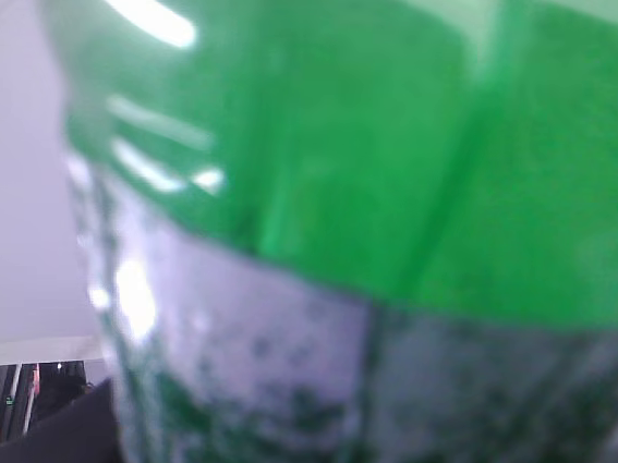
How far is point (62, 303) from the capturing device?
0.554 m

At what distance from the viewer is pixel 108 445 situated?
69 millimetres

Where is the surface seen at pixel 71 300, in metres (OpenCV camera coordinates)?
(-0.242, 0.070, 0.553)

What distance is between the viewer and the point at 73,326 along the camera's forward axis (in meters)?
0.580

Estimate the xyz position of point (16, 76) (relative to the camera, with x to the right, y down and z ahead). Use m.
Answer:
(-0.214, -0.113, 0.389)

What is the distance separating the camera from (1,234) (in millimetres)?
481

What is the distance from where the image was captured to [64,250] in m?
0.506

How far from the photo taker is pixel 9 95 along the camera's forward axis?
1.303 ft

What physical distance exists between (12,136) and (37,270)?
15.1 centimetres

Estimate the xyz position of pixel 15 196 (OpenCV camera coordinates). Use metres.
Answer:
(-0.249, -0.030, 0.457)

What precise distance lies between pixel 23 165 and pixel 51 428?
0.422 metres

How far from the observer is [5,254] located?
497 millimetres

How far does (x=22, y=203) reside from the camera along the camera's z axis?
46.2 centimetres

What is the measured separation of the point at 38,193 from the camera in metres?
0.459
